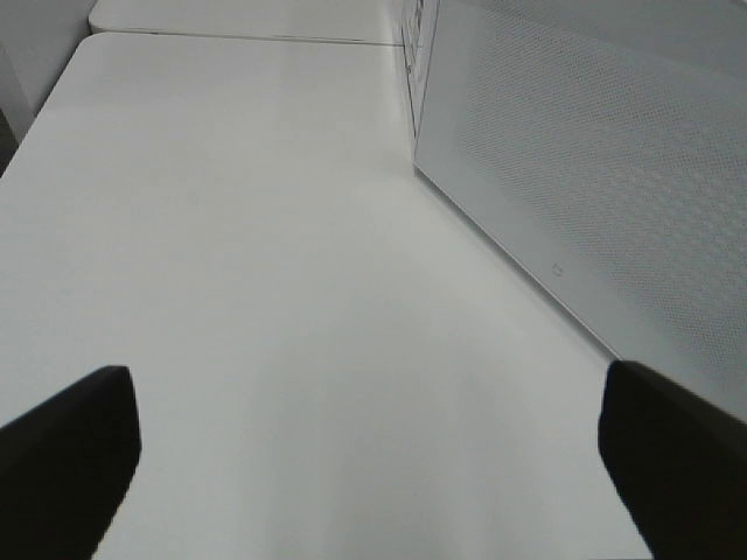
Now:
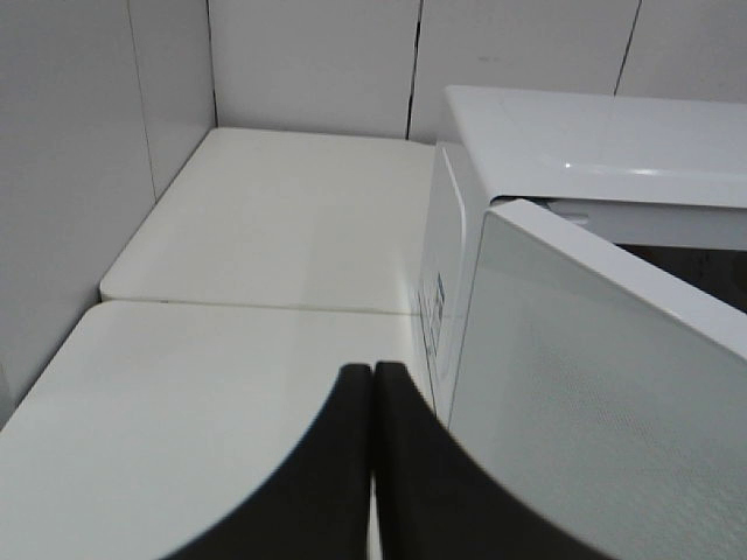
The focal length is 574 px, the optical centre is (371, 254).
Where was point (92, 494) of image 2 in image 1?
[118, 174]
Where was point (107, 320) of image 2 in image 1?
[103, 48]
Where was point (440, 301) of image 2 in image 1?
[419, 9]
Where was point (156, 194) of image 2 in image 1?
out of view
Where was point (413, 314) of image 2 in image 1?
[396, 45]
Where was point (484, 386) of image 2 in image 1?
[454, 61]
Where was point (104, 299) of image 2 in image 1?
[95, 31]
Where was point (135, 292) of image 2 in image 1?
[125, 25]
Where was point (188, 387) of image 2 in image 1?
[189, 102]
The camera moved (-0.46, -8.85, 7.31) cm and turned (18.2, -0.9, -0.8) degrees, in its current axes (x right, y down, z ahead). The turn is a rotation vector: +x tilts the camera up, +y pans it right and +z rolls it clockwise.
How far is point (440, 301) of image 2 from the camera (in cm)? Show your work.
Match in image 1: (419, 9)
Lens distortion: small
Corrected for the turn = (419, 9) rotated by (-18.2, 0.9, 0.8) degrees = (426, 205)
Parallax in y = 205 - 301 = -96 px
Pixels from centre = 205 - 254 = -49 px
Depth = (focal length * move down - pixels from centre * move ahead) / parallax = (574 * (-8.85) - (-49) * 7.31) / (-96) = (-5079.9 - (-358.19)) / (-96) = -4721.71 / (-96) = 49.2 cm
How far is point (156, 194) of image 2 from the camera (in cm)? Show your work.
Match in image 1: out of view, so can't triangulate
Estimated depth ~ 83.6 cm
